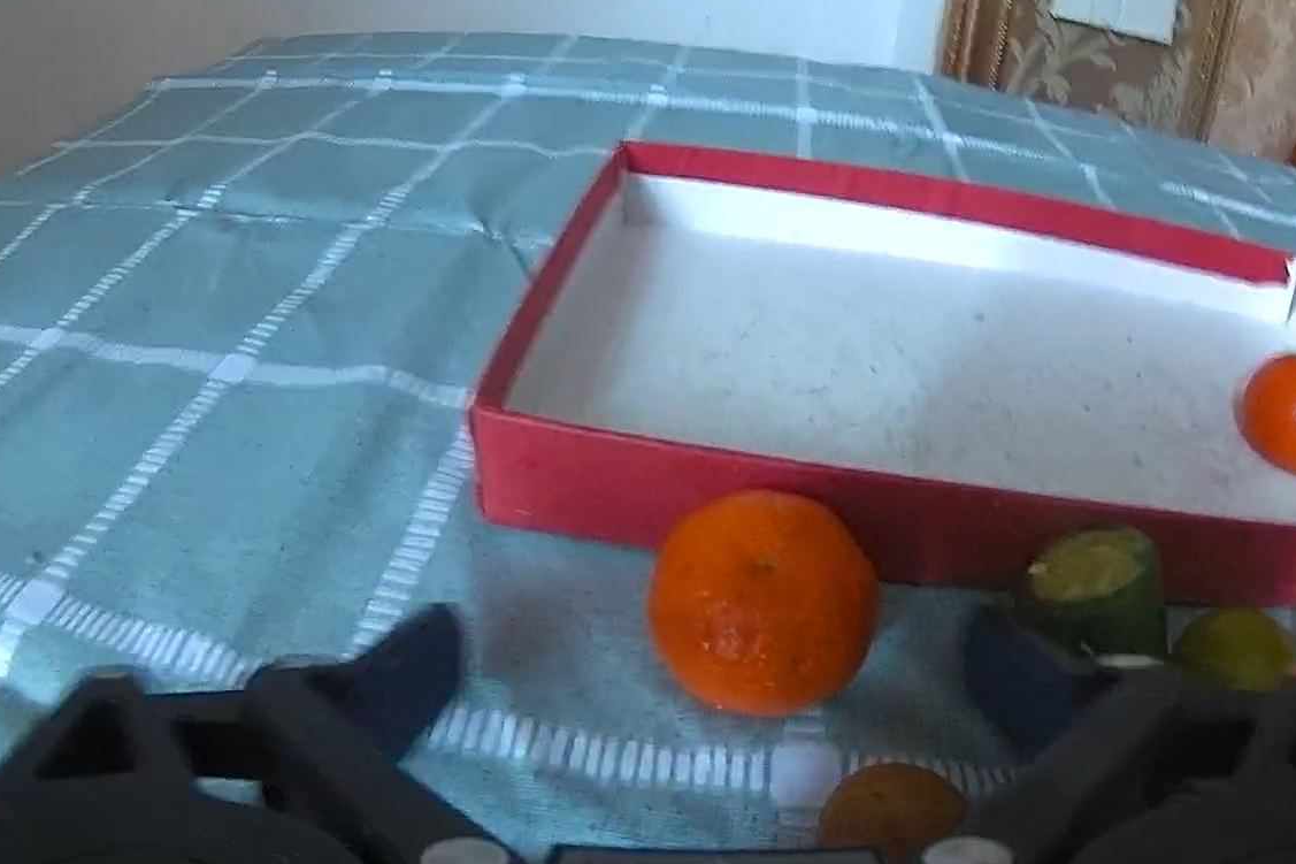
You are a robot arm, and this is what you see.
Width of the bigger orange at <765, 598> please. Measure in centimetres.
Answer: 4.2 centimetres
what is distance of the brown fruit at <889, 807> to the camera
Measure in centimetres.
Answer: 12.7 centimetres
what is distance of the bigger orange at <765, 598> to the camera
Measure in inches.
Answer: 5.8 inches
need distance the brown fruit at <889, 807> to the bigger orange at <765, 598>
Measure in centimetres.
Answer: 4.2 centimetres
